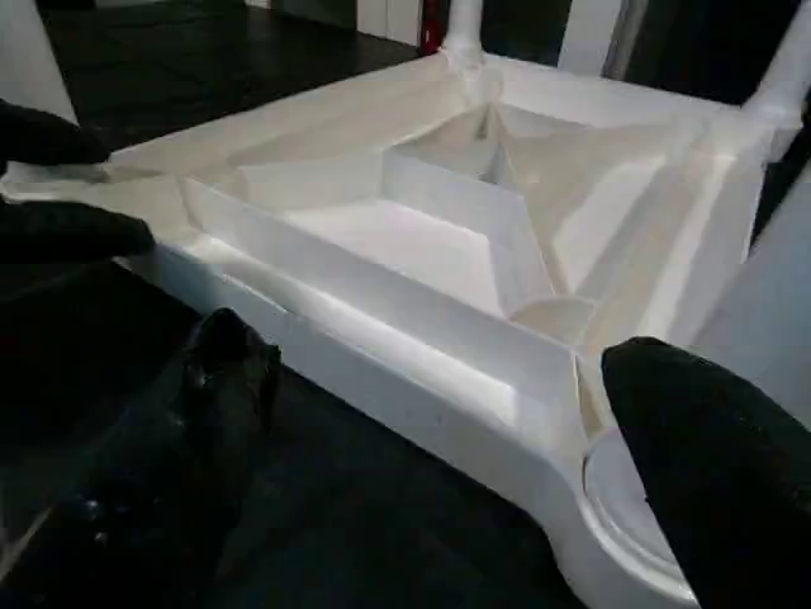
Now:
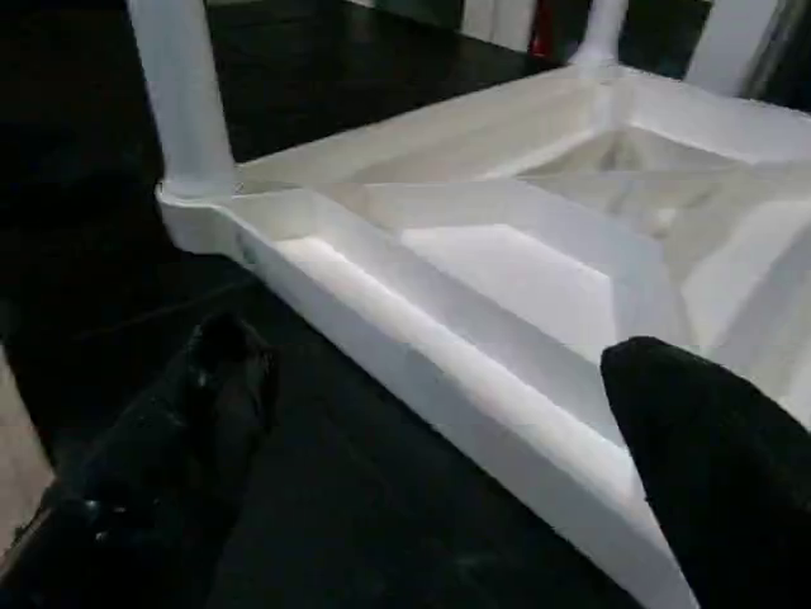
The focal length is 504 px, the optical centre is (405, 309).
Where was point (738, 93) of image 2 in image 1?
[605, 79]
